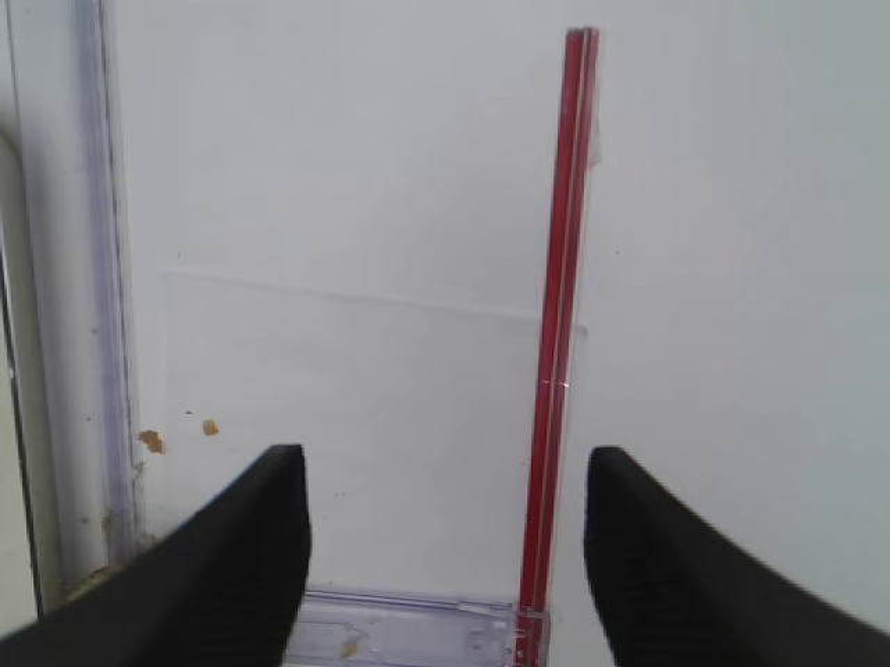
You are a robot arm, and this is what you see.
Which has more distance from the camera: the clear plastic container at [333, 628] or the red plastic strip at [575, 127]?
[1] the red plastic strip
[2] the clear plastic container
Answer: 2
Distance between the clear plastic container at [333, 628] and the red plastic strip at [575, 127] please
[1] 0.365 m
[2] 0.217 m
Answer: 2
